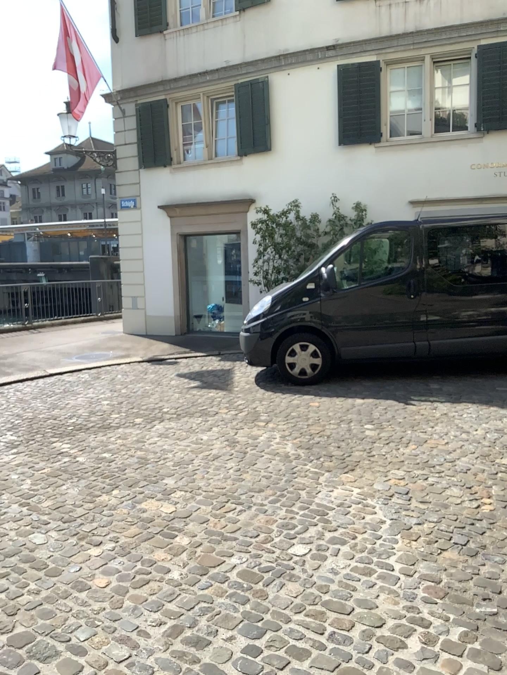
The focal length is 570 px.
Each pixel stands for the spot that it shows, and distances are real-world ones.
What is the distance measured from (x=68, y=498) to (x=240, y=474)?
115 cm

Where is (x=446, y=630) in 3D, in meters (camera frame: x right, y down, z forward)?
(0.75, 1.15, 2.21)

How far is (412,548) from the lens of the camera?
2.84m

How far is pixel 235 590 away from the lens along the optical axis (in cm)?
254

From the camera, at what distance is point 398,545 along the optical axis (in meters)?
2.87

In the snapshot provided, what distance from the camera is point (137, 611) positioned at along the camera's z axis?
2420mm

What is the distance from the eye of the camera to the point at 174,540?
304 cm

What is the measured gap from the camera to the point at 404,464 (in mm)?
4004

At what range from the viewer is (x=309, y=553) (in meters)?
2.83

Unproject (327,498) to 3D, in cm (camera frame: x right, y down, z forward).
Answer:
(45, 101, 349)

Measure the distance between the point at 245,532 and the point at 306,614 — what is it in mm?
793

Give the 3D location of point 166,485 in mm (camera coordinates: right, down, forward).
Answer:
(-598, 1016, 3832)

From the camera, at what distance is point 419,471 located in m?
3.85

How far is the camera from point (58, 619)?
240cm

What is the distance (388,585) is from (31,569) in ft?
5.72
